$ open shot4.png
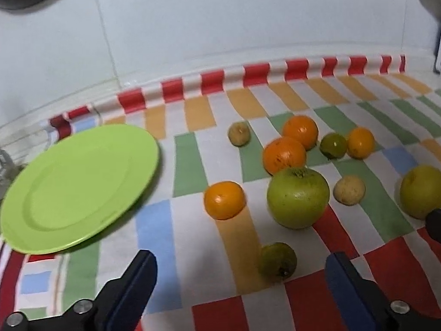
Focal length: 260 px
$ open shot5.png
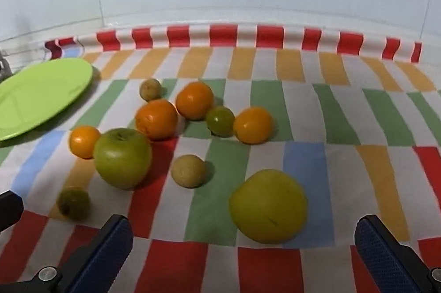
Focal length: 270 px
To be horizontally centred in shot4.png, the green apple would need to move left.
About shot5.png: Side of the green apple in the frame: left.
